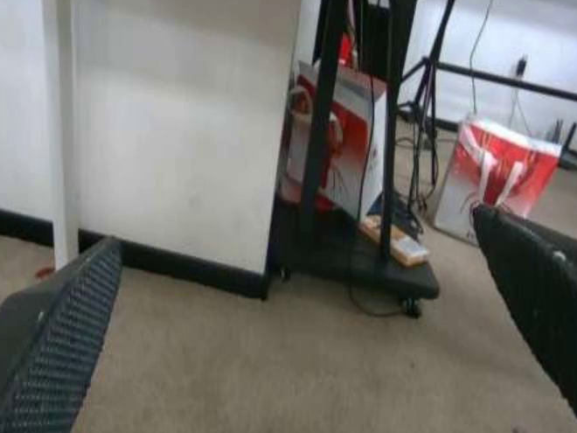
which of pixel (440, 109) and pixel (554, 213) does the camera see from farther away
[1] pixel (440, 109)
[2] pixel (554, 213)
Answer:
[1] pixel (440, 109)
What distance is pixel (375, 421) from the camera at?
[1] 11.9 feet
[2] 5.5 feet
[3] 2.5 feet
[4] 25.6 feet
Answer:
[3] 2.5 feet
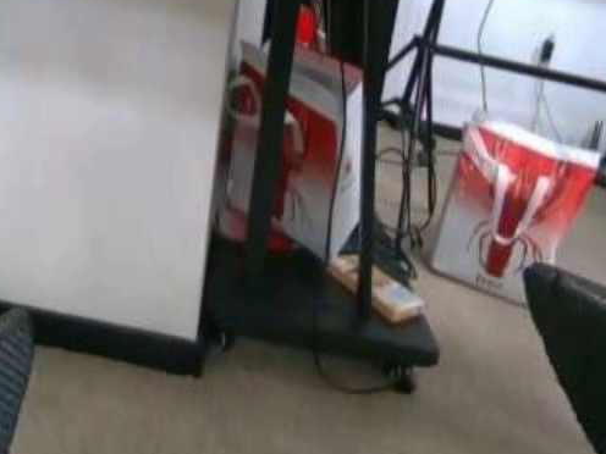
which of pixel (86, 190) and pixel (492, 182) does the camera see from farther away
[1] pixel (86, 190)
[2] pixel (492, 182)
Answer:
[2] pixel (492, 182)
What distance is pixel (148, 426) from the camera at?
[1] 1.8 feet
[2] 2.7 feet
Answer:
[2] 2.7 feet
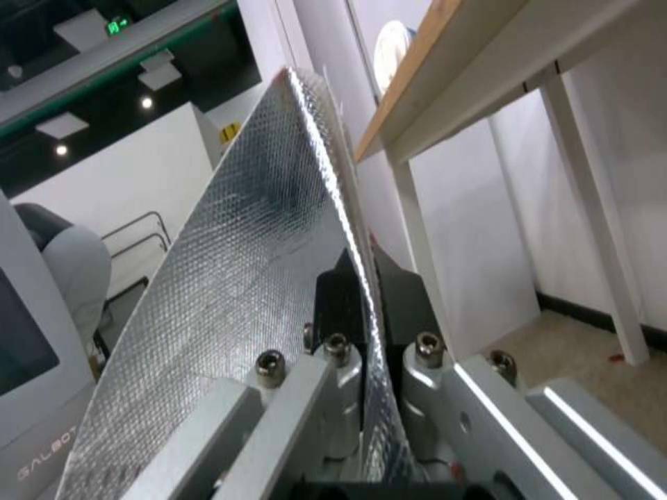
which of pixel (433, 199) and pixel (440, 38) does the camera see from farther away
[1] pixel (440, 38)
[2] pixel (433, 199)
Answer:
[2] pixel (433, 199)
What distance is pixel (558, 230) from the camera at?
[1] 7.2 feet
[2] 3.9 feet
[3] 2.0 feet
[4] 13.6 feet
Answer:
[2] 3.9 feet
